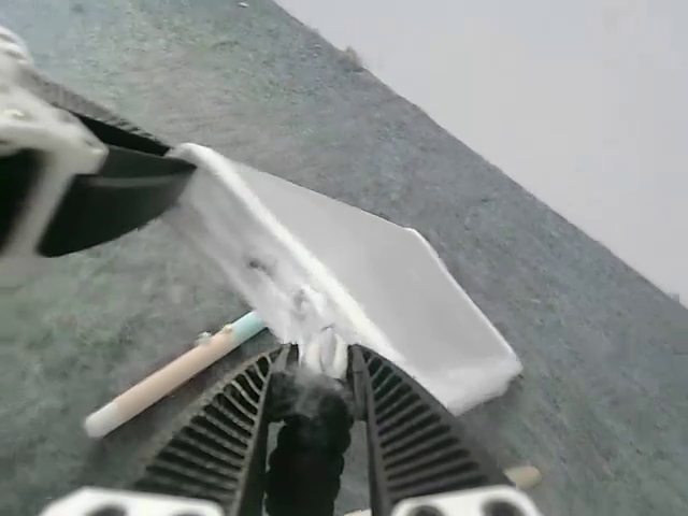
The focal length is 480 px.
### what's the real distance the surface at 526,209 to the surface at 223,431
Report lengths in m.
~0.446m

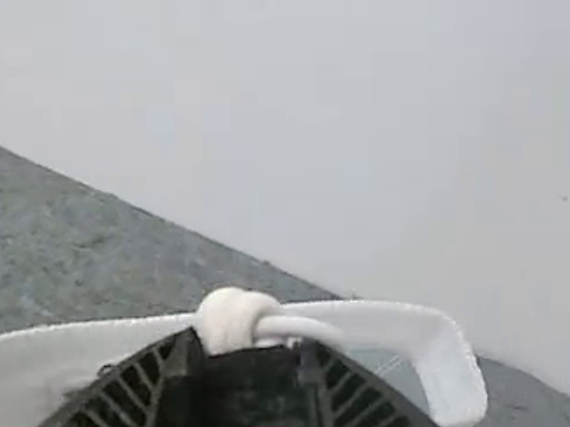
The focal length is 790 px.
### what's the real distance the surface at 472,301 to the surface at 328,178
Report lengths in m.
~0.129m

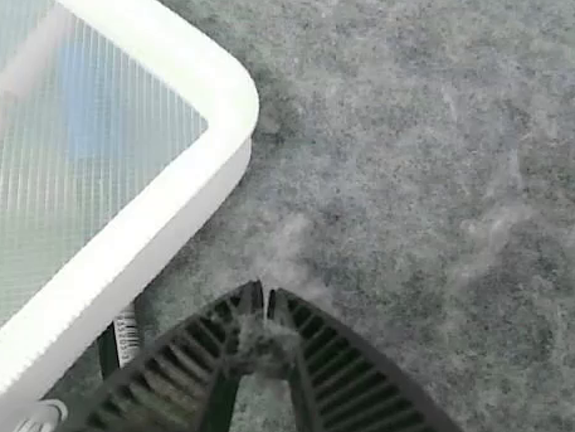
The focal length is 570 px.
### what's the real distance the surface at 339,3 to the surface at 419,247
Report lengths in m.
~0.089m

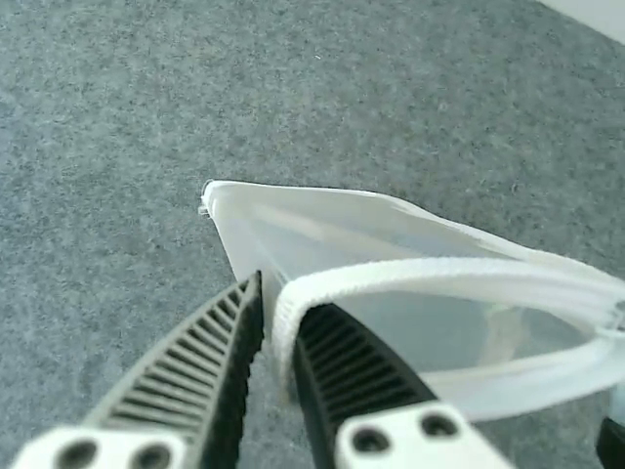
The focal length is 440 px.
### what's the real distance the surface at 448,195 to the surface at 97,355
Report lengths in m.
~0.255m

